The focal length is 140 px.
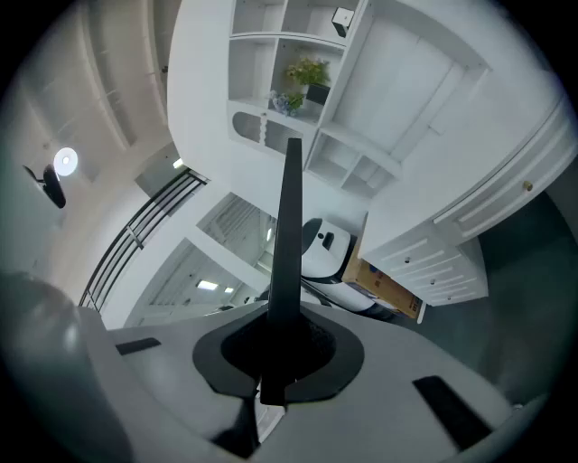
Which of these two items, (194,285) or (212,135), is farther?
(194,285)

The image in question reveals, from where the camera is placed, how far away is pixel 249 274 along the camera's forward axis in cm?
156.5

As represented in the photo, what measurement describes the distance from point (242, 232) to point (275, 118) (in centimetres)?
319.9

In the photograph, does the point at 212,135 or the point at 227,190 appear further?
the point at 227,190

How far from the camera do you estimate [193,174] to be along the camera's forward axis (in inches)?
91.38

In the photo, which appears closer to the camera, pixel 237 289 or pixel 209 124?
pixel 209 124

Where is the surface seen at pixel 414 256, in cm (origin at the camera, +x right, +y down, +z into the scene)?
(52.3, 10.4, 44.1)

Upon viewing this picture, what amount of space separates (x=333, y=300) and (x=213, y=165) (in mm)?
2343

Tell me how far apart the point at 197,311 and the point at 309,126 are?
15.665ft

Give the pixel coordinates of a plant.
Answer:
(307,72)

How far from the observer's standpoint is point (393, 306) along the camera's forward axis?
2.263 ft

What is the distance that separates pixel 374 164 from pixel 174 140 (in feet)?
10.133

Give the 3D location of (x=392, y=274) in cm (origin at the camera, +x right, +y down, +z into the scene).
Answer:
(54.2, 22.5, 59.5)

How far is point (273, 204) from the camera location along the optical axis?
1.801m

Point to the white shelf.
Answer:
(297,54)

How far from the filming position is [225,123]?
3.747ft

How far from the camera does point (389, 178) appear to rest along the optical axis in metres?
0.715

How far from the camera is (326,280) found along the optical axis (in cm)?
103.8

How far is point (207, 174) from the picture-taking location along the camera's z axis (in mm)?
2095
